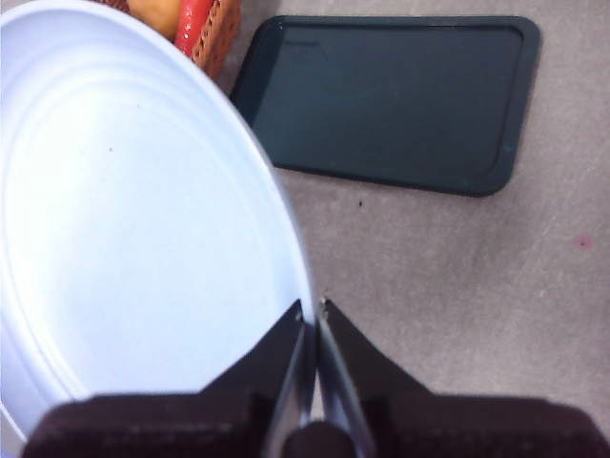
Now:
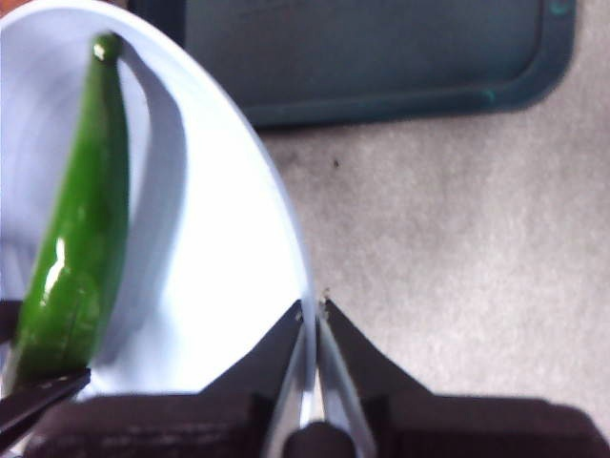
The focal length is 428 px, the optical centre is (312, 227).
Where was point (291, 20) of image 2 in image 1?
[351, 115]
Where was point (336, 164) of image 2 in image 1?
[361, 204]
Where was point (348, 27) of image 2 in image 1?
[387, 128]
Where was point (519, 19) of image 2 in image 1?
[486, 149]
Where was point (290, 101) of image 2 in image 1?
[338, 160]
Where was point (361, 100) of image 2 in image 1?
[386, 169]
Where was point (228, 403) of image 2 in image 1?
on the gripper
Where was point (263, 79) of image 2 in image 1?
[323, 143]
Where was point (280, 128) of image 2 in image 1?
[327, 174]
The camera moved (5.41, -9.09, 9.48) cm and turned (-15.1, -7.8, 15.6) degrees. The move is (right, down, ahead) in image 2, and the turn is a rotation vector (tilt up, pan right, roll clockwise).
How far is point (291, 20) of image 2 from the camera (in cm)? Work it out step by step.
Same point in image 1: (351, 115)
Lens distortion: small
With the camera's turn undone = (351, 115) rotated by (15.1, 7.8, -15.6) degrees = (366, -36)
Parallax in x = 366 - 291 = 75 px
Pixels from centre = 366 - 312 = 54 px
Depth = (focal length · move right - pixels from centre · move ahead) / parallax = (428 · 5.41 - 54 · 9.48) / 75 = (2315.48 - 511.92) / 75 = 1803.56 / 75 = 24.0 cm
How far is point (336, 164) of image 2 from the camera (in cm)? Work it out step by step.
Same point in image 1: (361, 204)
Lens distortion: small
With the camera's turn undone = (361, 204) rotated by (15.1, 7.8, -15.6) degrees = (400, 64)
Parallax in y = 64 - 164 = -100 px
Pixels from centre = 64 - 227 = -163 px
Depth = (focal length · move down - pixels from centre · move ahead) / parallax = (428 · (-9.09) - (-163) · 9.48) / (-100) = (-3890.52 - (-1545.24)) / (-100) = -2345.28 / (-100) = 23.5 cm
